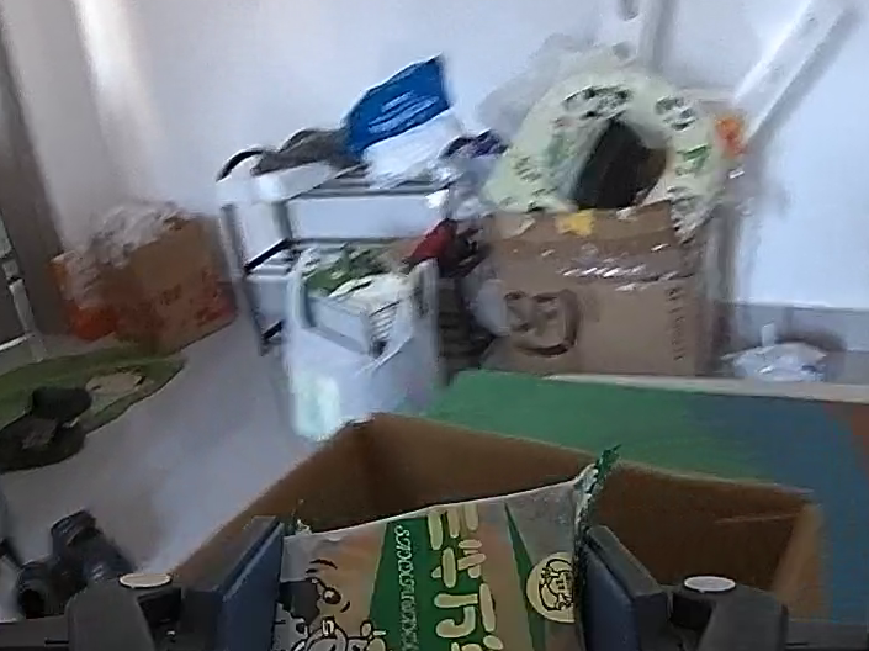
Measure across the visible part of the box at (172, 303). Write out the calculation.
True span ≈ 30.9 cm
Edges: (148, 242), (188, 344)
Span in pixels = √((188 − 148)² + (344 − 242)²) = 110 px
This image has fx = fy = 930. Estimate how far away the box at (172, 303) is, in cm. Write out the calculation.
Distance = focal length × true span ÷ span in pixels = 930 × 30.9 ÷ 110 = 261.2 cm
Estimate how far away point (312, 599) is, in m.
0.126
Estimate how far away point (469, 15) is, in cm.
197.1
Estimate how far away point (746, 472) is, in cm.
42.2
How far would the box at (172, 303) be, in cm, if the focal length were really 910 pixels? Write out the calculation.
Distance = focal length × true span ÷ span in pixels = 910 × 30.9 ÷ 110 = 255.6 cm
